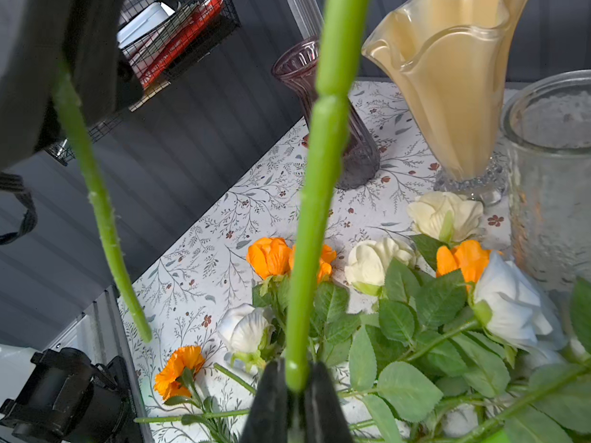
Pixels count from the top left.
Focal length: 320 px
Q1. Tell me how wide the white rose at (445,216) is. No need to be exact.
A1. 6 cm

Q2. If I drew a straight line from the purple vase at (292,76) to the cream wavy vase at (439,44), how long would it be? No need to be exact.
A2. 20 cm

Q3. What's the z-distance of the white rose at (445,216) from the camera? No need to be exact.
A3. 37 cm

Q4. What is the distance between the white rose at (445,216) and the orange marigold at (187,357), measured point to point? No need to be exact.
A4. 37 cm

Q5. distance camera the orange marigold at (187,357)
No need to be exact.
A5. 42 cm

